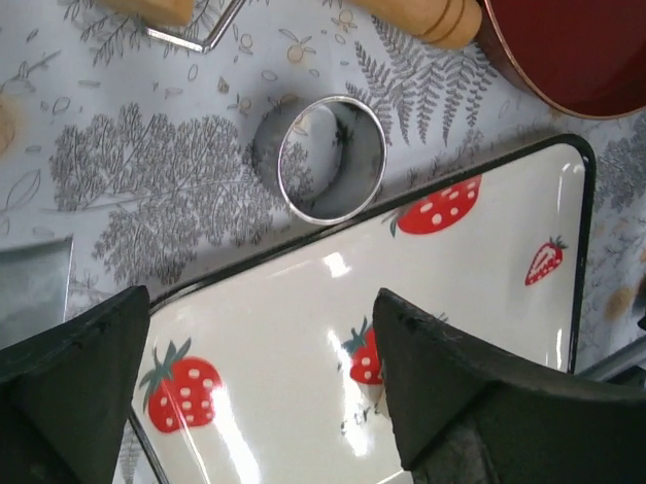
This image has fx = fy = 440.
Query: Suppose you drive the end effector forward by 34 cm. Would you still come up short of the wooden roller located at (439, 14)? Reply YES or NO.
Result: NO
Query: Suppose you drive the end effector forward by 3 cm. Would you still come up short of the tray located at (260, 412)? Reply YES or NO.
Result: NO
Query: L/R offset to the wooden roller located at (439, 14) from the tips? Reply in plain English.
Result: Close to 8.8 cm to the right.
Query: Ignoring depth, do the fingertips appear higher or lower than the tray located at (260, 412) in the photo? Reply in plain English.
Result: In the photo, the fingertips appear higher than the tray located at (260, 412).
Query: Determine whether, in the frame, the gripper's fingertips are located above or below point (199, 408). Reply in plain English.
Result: The gripper's fingertips appear above point (199, 408) in the frame.
